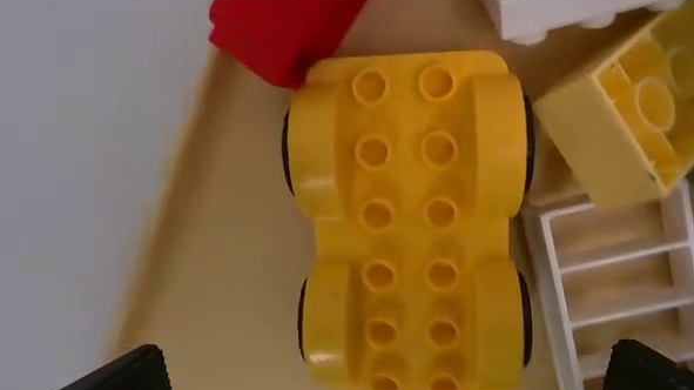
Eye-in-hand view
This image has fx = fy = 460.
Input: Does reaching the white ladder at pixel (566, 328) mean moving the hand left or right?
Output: Right.
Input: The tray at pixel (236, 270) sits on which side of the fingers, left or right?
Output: Left.
